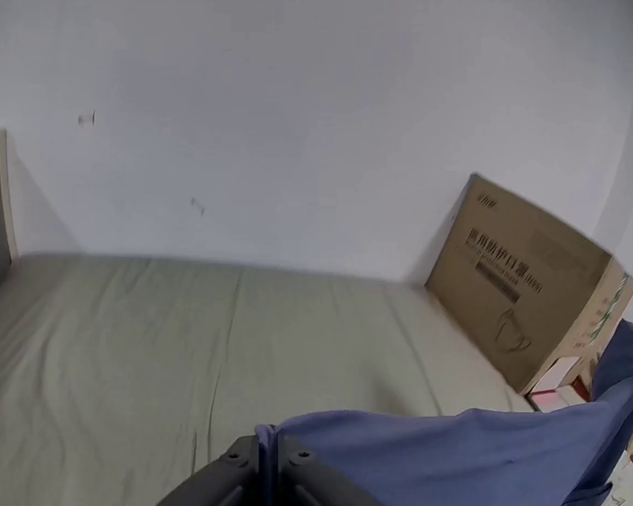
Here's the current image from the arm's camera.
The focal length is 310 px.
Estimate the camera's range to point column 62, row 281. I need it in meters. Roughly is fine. 0.60m.
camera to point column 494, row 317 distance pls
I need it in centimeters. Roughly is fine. 93cm.
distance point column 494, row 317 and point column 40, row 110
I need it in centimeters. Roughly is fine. 148cm.
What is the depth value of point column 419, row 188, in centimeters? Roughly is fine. 106cm.
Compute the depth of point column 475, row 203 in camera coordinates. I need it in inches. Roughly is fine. 43in.
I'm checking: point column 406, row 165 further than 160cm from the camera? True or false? False.
